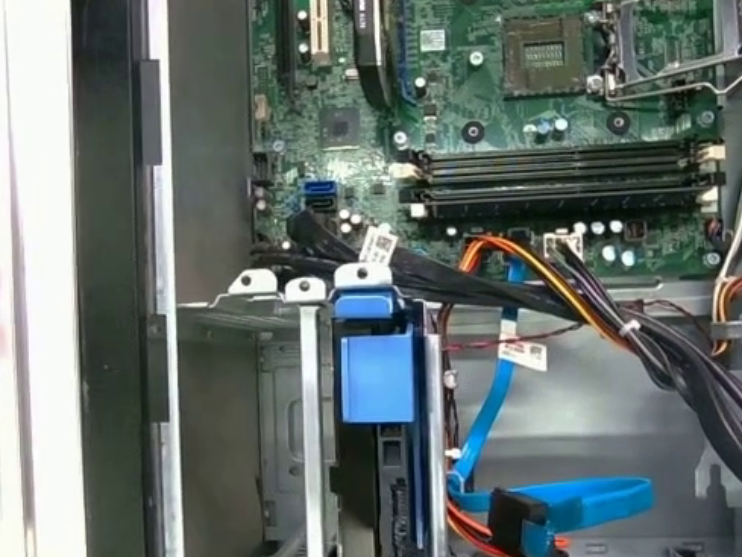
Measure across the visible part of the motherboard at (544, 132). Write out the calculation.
Actual size ~ 24.4 cm
Endpoints: (254, 132), (719, 132)
Size in the image = 719 - 254 = 465 px
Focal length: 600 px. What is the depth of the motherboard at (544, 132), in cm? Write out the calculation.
Distance from the camera = focal length * actual size / size in the image = 600 * 24.4 / 465 = 31.5 cm
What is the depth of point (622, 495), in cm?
18.1
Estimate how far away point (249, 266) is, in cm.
31.1
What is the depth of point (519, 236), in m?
0.289
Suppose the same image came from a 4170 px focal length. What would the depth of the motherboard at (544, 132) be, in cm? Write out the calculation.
Distance from the camera = focal length * actual size / size in the image = 4170 * 24.4 / 465 = 218.8 cm
